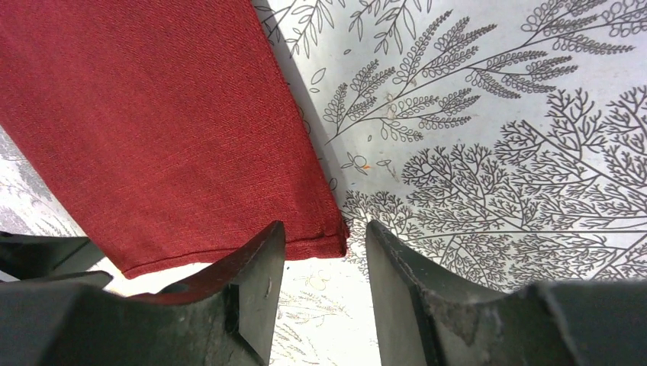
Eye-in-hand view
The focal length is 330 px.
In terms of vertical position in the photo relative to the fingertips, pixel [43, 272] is further down.
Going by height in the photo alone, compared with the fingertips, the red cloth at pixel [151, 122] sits higher.
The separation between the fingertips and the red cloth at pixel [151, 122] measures 12.5 centimeters.
